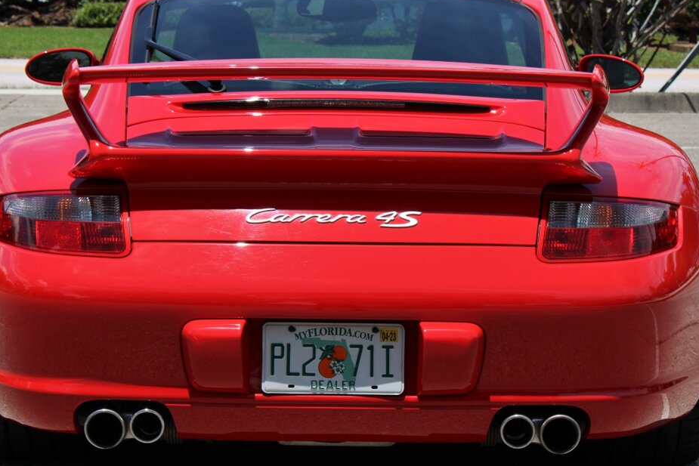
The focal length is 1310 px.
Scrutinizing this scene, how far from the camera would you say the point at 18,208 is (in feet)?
10.8

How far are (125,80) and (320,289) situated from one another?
0.69 metres

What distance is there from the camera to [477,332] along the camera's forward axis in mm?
3130

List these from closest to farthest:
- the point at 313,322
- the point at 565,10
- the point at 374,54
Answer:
the point at 313,322, the point at 374,54, the point at 565,10

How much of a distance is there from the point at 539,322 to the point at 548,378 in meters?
0.15

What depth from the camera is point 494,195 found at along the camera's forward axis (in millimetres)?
3221

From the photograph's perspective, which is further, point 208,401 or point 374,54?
point 374,54

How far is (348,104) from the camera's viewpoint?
353 cm

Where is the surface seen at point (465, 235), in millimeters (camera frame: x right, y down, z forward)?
(279, 6, 3175)

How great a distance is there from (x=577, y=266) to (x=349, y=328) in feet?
1.88

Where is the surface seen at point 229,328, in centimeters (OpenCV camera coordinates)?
(-28, 23, 311)

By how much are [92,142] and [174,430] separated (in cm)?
74

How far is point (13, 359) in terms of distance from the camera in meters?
3.27

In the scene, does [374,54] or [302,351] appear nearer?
[302,351]

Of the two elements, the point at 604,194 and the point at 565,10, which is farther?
the point at 565,10

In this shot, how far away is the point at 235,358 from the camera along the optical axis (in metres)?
3.12

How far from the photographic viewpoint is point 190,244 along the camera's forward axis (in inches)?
124

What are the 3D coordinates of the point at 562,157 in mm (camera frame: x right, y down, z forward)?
(510, -181, 3149)

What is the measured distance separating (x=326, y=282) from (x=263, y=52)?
1.33 m

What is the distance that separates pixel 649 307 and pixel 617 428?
0.33 meters

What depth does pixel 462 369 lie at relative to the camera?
3145 mm

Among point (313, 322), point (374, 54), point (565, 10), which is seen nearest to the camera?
point (313, 322)

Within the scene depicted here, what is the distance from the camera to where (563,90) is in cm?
387
